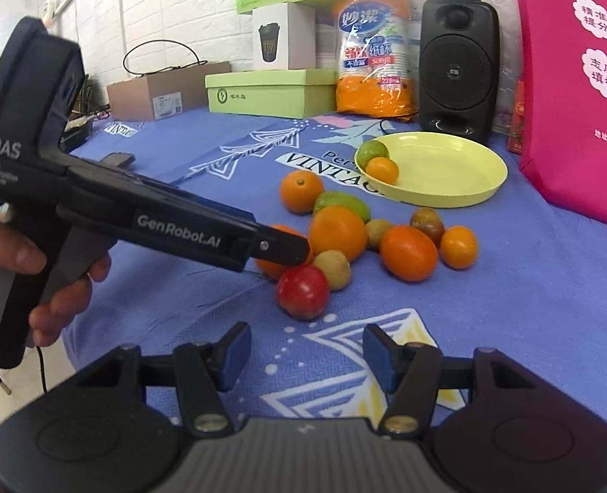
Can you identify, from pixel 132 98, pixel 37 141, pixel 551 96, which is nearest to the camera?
pixel 37 141

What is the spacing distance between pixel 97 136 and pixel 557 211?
3.362 ft

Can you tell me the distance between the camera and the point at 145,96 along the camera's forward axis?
0.717 metres

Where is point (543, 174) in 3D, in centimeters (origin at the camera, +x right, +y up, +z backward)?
(29.1, 8.9, -31.1)

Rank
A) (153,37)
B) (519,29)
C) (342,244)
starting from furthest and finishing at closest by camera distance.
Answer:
(153,37), (519,29), (342,244)

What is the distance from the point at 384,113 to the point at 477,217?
354mm

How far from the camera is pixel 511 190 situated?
33.5 centimetres

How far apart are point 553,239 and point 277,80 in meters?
0.560

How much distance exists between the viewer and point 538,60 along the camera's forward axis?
293mm

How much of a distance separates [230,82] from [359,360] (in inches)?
27.19

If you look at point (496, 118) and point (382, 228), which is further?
point (496, 118)

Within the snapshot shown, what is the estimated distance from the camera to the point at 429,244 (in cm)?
22.7

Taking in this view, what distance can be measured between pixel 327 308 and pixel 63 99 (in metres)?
0.222

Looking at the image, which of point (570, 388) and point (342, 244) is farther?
point (342, 244)

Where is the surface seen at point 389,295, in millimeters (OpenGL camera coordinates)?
(60, -34, -221)

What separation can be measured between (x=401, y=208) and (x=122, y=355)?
0.979ft

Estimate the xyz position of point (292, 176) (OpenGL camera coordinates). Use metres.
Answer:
(-0.011, 0.070, -0.322)

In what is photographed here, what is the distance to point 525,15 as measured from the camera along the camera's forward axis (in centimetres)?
31.3

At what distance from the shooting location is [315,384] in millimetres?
164

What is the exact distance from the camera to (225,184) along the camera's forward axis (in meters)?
0.388

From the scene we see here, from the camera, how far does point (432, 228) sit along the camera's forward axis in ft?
0.855

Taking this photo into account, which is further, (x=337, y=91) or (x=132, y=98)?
(x=132, y=98)

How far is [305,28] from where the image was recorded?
0.616m
